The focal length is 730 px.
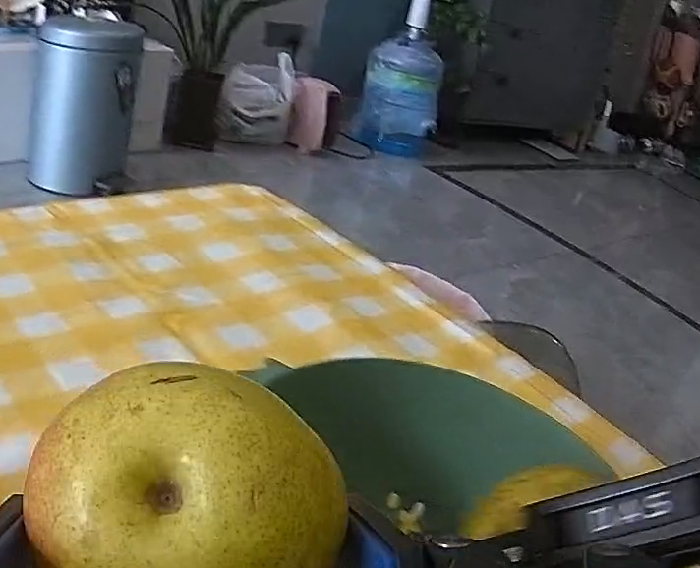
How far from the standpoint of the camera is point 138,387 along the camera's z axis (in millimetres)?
120

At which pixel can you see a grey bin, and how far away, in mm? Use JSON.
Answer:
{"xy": [87, 105], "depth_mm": 1531}

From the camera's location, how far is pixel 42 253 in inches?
20.37

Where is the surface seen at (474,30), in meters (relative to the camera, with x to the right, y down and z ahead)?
(0.510, -0.969, 2.709)

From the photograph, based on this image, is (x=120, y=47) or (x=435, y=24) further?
(x=435, y=24)

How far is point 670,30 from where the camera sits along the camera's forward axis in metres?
4.570

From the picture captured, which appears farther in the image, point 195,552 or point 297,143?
point 297,143

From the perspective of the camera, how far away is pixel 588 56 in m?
3.376

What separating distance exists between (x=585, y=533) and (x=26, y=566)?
0.143 m

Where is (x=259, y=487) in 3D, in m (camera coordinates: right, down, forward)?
(-0.014, 0.032, 0.112)

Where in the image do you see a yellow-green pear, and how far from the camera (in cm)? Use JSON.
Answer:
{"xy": [185, 508], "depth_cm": 10.8}

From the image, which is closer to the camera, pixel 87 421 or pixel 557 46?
pixel 87 421

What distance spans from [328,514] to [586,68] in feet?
12.034

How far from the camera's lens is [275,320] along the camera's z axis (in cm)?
52.1

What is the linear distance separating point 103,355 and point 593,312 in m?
1.620

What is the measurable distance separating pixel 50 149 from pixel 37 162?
5.6 centimetres

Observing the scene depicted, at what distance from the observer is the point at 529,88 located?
3119 millimetres

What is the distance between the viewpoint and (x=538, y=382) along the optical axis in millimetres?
553

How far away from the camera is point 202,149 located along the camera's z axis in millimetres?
2120
